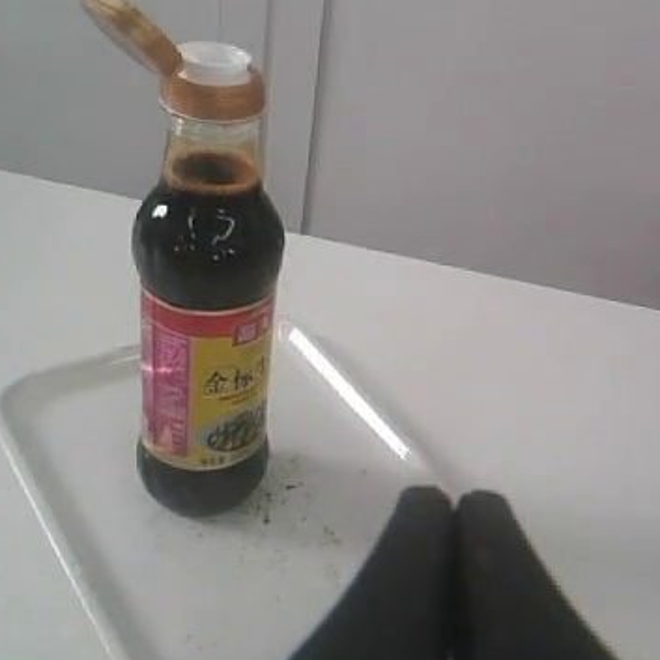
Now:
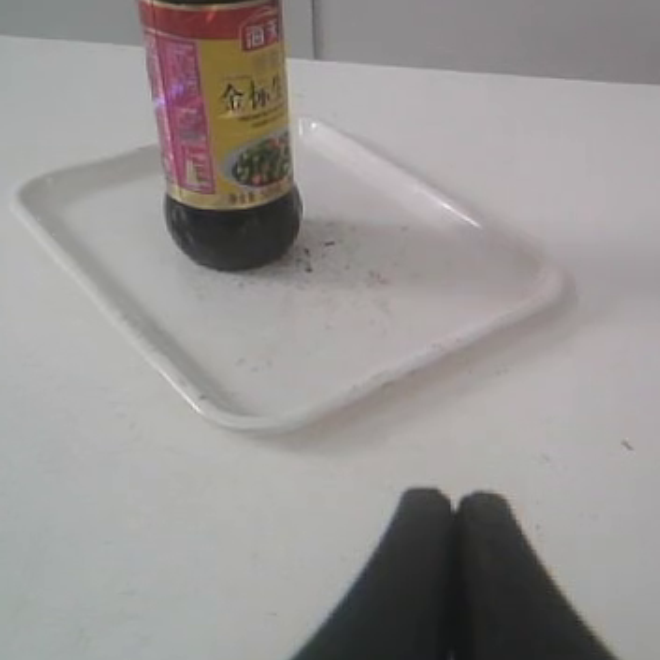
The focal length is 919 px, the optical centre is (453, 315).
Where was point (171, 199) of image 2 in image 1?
[144, 447]
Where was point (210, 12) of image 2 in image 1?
[206, 316]
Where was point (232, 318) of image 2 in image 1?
[186, 579]
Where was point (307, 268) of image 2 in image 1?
[265, 518]
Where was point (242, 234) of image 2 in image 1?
[207, 490]
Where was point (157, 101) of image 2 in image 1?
[146, 372]
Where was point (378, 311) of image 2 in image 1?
[328, 581]
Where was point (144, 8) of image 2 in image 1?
[145, 299]
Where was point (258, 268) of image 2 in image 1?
[219, 515]
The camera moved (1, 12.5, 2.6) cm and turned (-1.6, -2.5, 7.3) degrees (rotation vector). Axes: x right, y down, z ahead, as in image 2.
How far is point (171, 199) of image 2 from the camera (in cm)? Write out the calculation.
Same point in image 1: (144, 447)
Lens distortion: small
Corrected for the turn = (144, 447) rotated by (1.6, 2.5, -7.3) degrees = (206, 454)
Shift in y = 454 - 199 = 255 px
Pixels from centre = 454 - 315 = 139 px
Depth = (focal length * move down - pixels from centre * move ahead) / shift = (919 * 12.5 - 139 * 2.6) / 255 = (11487.5 - 361.4) / 255 = 11126.1 / 255 = 43.6 cm
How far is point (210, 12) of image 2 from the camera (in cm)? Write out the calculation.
Same point in image 1: (206, 316)
Lens distortion: small
Corrected for the turn = (206, 316) rotated by (1.6, 2.5, -7.3) degrees = (249, 319)
Shift in y = 319 - 12 = 307 px
Pixels from centre = 319 - 315 = 4 px
Depth = (focal length * move down - pixels from centre * move ahead) / shift = (919 * 12.5 - 4 * 2.6) / 307 = (11487.5 - 10.4) / 307 = 11477.1 / 307 = 37.4 cm
